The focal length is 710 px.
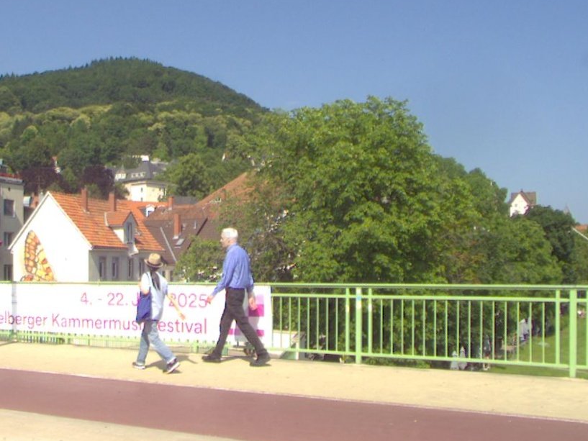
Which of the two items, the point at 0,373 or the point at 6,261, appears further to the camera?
the point at 6,261

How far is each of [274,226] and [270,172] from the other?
3284mm

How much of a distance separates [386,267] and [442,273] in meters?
3.45

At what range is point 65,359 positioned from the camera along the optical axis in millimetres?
9785

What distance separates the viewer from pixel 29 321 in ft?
38.2

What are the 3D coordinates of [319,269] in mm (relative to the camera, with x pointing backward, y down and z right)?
(-29684, 1937, 960)

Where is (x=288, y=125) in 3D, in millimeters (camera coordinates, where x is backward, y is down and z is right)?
(-35875, -4459, -357)

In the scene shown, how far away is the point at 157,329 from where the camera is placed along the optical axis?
8776 millimetres

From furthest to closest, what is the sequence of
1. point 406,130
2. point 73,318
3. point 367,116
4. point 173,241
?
point 173,241
point 367,116
point 406,130
point 73,318

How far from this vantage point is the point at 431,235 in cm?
3044

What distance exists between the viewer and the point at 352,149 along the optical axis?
96.5ft

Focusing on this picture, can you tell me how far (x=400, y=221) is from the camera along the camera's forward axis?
29142 mm

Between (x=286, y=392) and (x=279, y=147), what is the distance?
27.3 m

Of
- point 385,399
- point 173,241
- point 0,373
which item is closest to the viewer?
point 385,399

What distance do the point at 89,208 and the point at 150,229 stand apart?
44.7ft

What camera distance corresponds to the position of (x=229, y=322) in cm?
962

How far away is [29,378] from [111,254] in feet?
147

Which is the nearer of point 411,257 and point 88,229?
point 411,257

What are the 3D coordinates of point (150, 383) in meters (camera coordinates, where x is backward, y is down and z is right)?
(-7.98, 1.81, -1.64)

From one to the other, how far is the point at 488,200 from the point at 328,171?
116ft

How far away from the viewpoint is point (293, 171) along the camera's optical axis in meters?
34.7

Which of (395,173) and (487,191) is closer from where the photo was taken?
(395,173)

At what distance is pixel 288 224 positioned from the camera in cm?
3477
